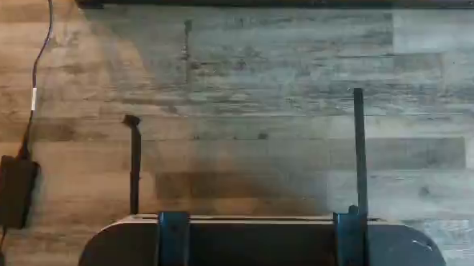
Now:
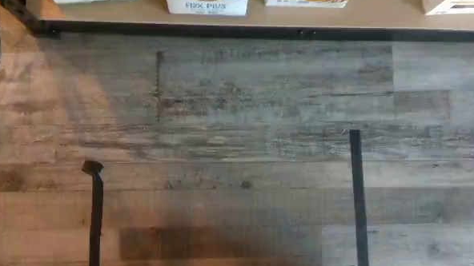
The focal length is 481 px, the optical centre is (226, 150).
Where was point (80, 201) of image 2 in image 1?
[121, 149]
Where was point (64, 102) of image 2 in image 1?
[107, 65]
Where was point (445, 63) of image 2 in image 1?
[440, 28]
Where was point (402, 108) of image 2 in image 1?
[400, 68]
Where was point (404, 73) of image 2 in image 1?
[403, 37]
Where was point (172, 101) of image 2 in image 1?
[199, 64]
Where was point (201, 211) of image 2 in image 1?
[224, 158]
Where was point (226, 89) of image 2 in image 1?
[246, 53]
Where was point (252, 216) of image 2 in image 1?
[268, 162]
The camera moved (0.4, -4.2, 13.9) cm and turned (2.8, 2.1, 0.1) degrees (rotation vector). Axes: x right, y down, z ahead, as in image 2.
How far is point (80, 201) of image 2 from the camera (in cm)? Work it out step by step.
Same point in image 1: (121, 149)
Lens distortion: small
Without the rotation = (121, 149) rotated by (-2.8, -2.1, -0.1) degrees = (102, 173)
Disparity in y = 173 − 201 = -28 px
Pixels from centre = 173 − 150 = 23 px
Depth = (focal length × move down − pixels from centre × move ahead) ÷ disparity = (481 × (-4.2) − 23 × 13.9) ÷ (-28) = (-2020.2 − 319.7) ÷ (-28) = -2339.9 ÷ (-28) = 83.6 cm
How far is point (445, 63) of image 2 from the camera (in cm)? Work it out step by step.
Same point in image 1: (440, 28)
Lens distortion: small
Without the rotation = (440, 28) rotated by (-2.8, -2.1, -0.1) degrees = (417, 54)
Disparity in x = 417 − 445 = -28 px
Pixels from centre = 417 − 226 = 191 px
Depth = (focal length × move right − pixels from centre × move ahead) ÷ disparity = (481 × 0.4 − 191 × 13.9) ÷ (-28) = (192.4 − 2654.9) ÷ (-28) = -2462.5 ÷ (-28) = 87.9 cm
